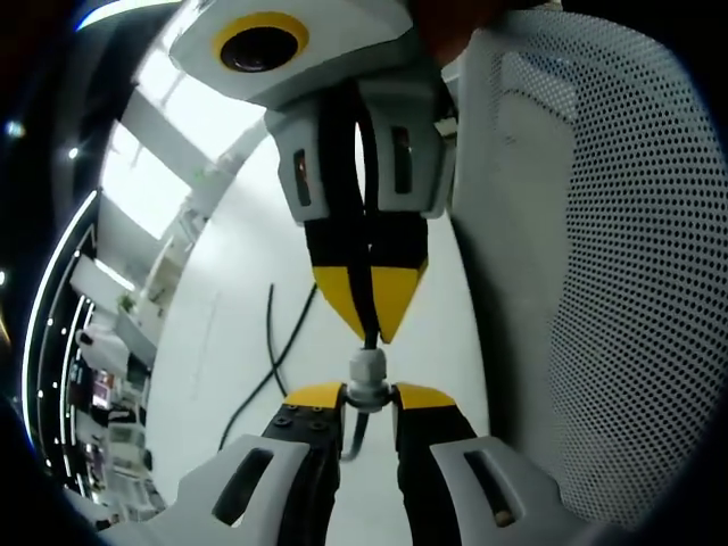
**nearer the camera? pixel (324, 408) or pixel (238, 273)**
Pixel (324, 408).

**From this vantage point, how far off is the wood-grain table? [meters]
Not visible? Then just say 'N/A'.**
N/A

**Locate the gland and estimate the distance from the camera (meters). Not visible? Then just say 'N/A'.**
(366, 373), 0.111 m

